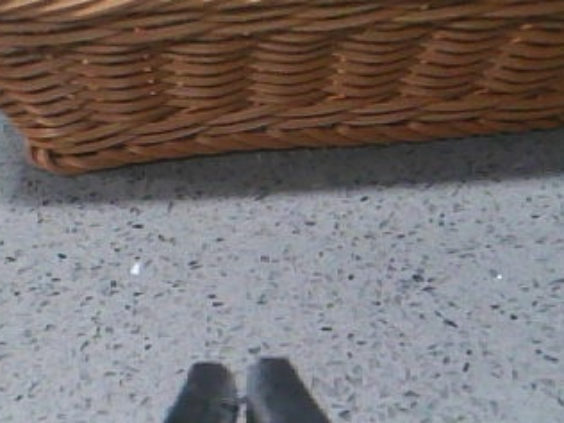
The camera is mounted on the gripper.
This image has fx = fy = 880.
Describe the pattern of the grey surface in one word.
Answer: Speckled
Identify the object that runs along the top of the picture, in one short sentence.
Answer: It is a brown wicker basket.
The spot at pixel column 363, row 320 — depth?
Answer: Approximately 7.9 in.
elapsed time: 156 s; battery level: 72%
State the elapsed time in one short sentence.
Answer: The elapsed time is 156 s.
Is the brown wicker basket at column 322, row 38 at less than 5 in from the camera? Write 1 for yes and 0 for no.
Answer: 0
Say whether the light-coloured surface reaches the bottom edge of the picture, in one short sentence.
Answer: Yes, the light-coloured surface reaches the bottom edge.
